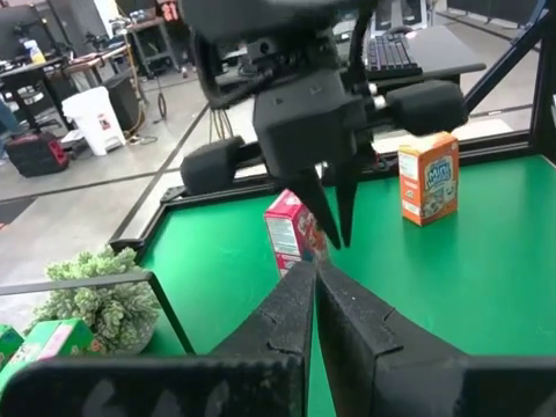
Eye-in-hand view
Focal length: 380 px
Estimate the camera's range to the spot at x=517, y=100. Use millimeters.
~2869mm
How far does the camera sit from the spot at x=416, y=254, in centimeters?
~52.2cm
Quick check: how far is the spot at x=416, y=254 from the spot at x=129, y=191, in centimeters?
~292.6cm
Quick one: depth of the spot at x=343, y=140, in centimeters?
~19.1cm
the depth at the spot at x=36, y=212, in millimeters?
~3123mm
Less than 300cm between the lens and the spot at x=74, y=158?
no
